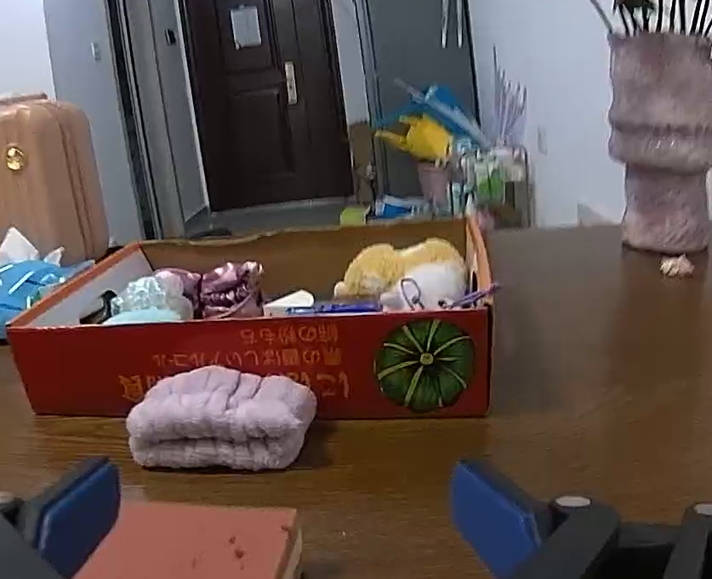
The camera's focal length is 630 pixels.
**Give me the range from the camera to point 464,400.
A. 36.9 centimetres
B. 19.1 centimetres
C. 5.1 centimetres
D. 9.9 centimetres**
A

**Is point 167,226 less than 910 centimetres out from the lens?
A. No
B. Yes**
B

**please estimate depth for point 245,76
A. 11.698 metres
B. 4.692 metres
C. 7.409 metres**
B

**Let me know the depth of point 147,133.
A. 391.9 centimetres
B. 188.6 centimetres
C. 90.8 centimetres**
A

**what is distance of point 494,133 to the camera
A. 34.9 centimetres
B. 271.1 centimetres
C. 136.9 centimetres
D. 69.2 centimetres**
B

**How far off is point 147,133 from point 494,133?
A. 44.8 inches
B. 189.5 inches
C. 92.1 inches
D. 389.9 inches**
C

